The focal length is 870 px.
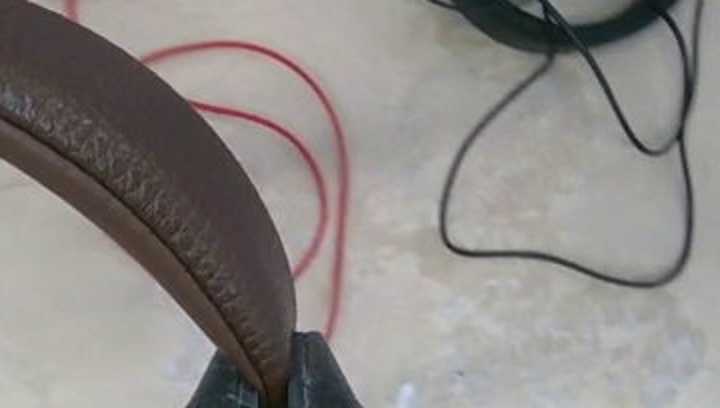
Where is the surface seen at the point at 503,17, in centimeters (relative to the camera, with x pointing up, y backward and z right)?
(9.6, -46.6, 7.3)

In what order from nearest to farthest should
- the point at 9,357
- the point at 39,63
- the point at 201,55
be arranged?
1. the point at 39,63
2. the point at 9,357
3. the point at 201,55

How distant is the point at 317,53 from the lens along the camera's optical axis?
1.536 feet

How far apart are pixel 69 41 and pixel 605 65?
0.440 metres

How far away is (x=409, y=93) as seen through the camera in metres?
0.478

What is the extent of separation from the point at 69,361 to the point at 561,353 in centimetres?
26.2

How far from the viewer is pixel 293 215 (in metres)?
0.455

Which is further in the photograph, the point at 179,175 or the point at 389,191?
the point at 389,191

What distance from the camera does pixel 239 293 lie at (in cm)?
11.0

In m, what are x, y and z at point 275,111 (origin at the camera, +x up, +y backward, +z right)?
(0.048, -0.459, -0.046)

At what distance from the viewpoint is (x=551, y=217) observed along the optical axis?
49.0cm

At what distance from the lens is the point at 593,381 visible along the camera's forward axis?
0.485 m

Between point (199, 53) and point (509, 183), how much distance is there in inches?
7.12

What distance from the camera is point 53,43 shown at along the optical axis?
0.349 ft

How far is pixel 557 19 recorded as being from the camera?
0.460 metres

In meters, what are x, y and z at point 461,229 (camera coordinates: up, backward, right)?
(-0.014, -0.476, 0.053)

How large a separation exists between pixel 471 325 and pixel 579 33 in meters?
0.162

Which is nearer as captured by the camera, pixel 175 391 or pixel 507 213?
pixel 175 391

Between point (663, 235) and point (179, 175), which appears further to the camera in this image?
point (663, 235)

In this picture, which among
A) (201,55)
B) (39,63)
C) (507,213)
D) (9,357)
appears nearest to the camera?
(39,63)

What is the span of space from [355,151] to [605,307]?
0.164m

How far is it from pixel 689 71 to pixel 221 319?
1.523 ft

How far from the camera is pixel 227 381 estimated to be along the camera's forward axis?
0.115 metres
